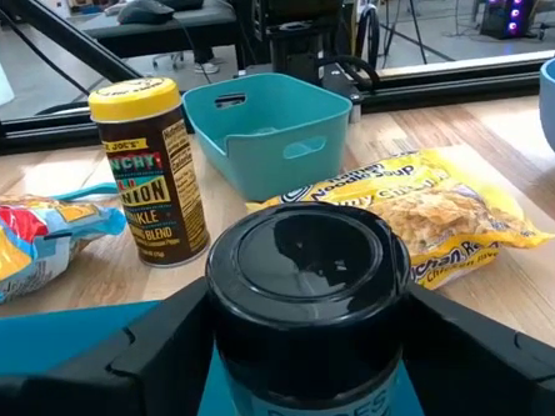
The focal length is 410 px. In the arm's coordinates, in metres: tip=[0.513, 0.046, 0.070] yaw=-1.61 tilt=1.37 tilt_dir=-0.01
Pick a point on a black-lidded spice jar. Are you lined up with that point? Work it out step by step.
Black-lidded spice jar: pixel (309, 317)
Where the gripper would land if lowered vertically: (307, 295)
Offset right in the picture: about -0.001 m
Offset up in the picture: about -0.027 m
Picture right, in the arm's axes = (cos(yaw), sin(yaw)) = (cos(-1.61), sin(-1.61)) = (-0.039, -0.999)
Picture up, in the arm's axes = (-sin(yaw), cos(yaw)) = (0.999, -0.039)
Move = offset right * picture right + offset up * picture up = -0.001 * (-0.039, -0.999) + (-0.027) * (0.999, -0.039) = (-0.027, 0.002) m
Goal = tip + move = (0.513, 0.046) + (-0.027, 0.002) = (0.486, 0.048) m
Distance to move = sqrt((-0.027)^2 + 0.002^2) = 0.027 m
Lined up (within 0.02 m)? 0.027 >= 0.02, so no
